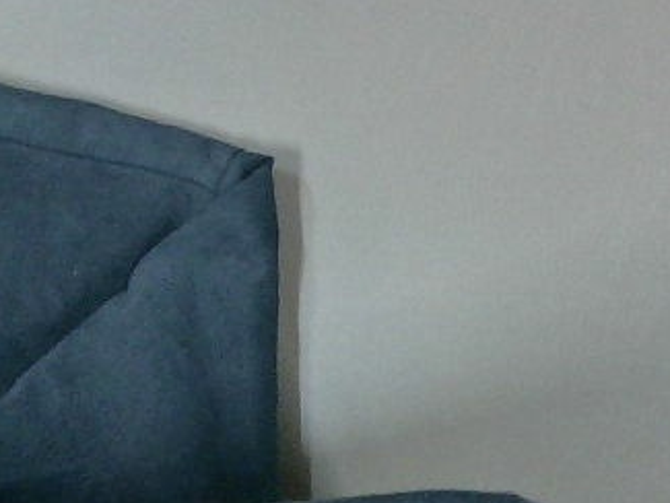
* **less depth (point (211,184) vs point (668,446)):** point (668,446)
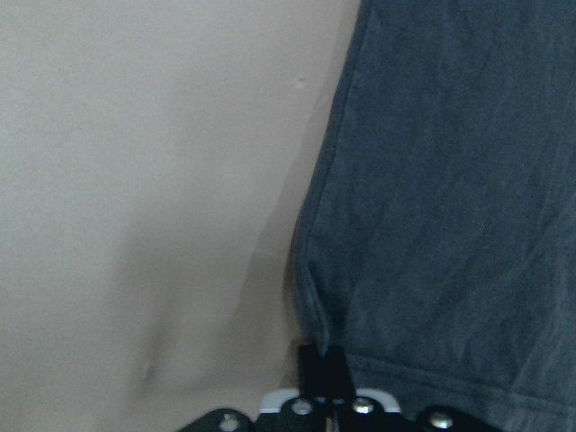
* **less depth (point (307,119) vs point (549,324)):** point (307,119)
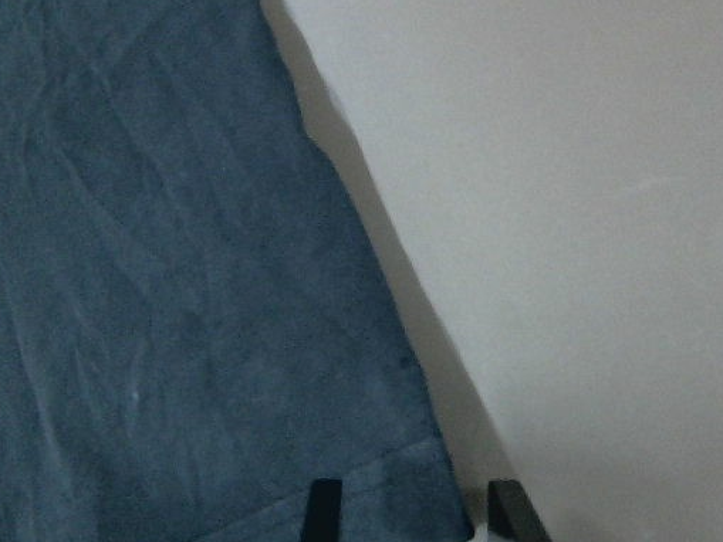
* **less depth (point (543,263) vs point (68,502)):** point (543,263)
